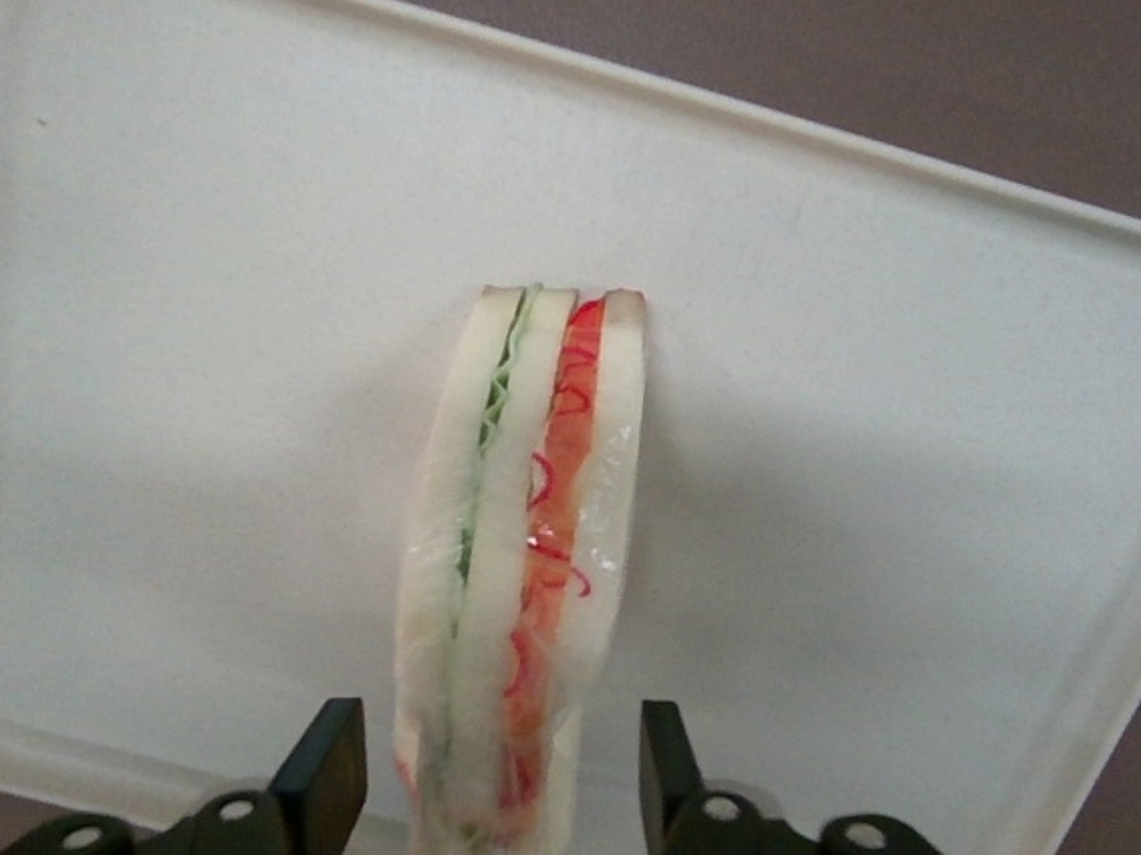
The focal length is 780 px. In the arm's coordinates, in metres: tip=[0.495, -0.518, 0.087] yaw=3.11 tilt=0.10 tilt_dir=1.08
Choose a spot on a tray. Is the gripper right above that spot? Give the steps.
Tray: pixel (178, 392)
Spot straight below the gripper: (505, 732)
Offset right in the picture ≈ -0.106 m
Offset up in the picture ≈ 0.061 m
Picture right, in the arm's axes = (cos(yaw), sin(yaw)) = (cos(3.11), sin(3.11)) = (-1.000, 0.032)
Picture up, in the arm's axes = (-sin(yaw), cos(yaw)) = (-0.032, -1.000)
Move = offset right × picture right + offset up × picture up = -0.106 × (-1.000, 0.032) + 0.061 × (-0.032, -1.000) = (0.104, -0.064) m
Goal = tip + move = (0.495, -0.518) + (0.104, -0.064) = (0.599, -0.582) m
Distance to move = √(0.104² + (-0.064)²) = 0.122 m
Lined up (within 0.02 m)? 0.122 ≥ 0.02, so no
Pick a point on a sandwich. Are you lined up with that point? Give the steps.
Sandwich: pixel (521, 555)
Spot straight below the gripper: (505, 732)
Offset right in the picture ≈ 0.005 m
Offset up in the picture ≈ 0.038 m
Picture right, in the arm's axes = (cos(yaw), sin(yaw)) = (cos(3.11), sin(3.11)) = (-1.000, 0.032)
Picture up, in the arm's axes = (-sin(yaw), cos(yaw)) = (-0.032, -1.000)
Move = offset right × picture right + offset up × picture up = 0.005 × (-1.000, 0.032) + 0.038 × (-0.032, -1.000) = (-0.006, -0.038) m
Goal = tip + move = (0.495, -0.518) + (-0.006, -0.038) = (0.489, -0.556) m
Distance to move = √((-0.006)² + (-0.038)²) = 0.038 m
Lined up (within 0.02 m)? 0.038 ≥ 0.02, so no
